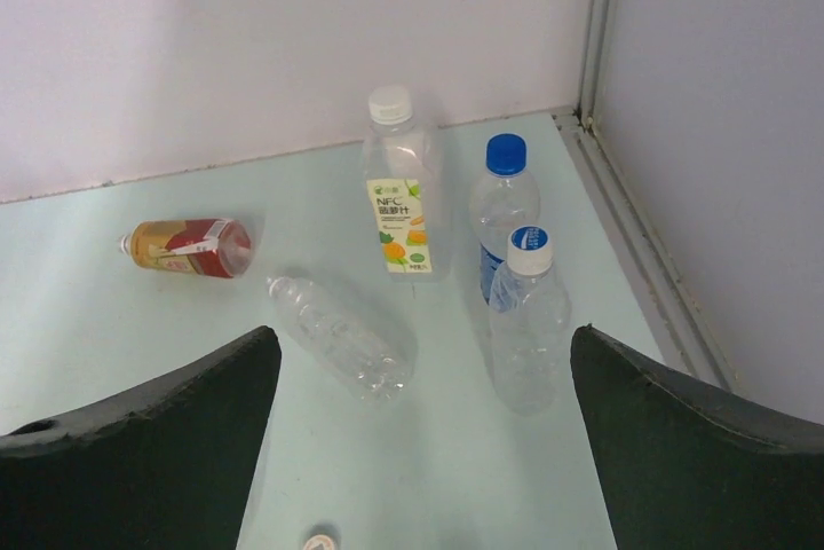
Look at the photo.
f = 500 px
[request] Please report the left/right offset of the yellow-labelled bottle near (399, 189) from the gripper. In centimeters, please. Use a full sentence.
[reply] With respect to the gripper tips, the lateral displacement of the yellow-labelled bottle near (399, 189) is 2.3 cm to the left.
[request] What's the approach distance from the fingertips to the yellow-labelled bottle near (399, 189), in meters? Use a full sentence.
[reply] Moving straight along its axis, the tool tip reaches the level of the yellow-labelled bottle near (399, 189) after 0.283 m.
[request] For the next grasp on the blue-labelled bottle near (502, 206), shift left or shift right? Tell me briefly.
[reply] The blue-labelled bottle near (502, 206) lies to the gripper's right.
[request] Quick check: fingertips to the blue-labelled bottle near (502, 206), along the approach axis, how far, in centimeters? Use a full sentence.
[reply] The approach-axis offset between the TCP and the blue-labelled bottle near (502, 206) is 20.4 cm.
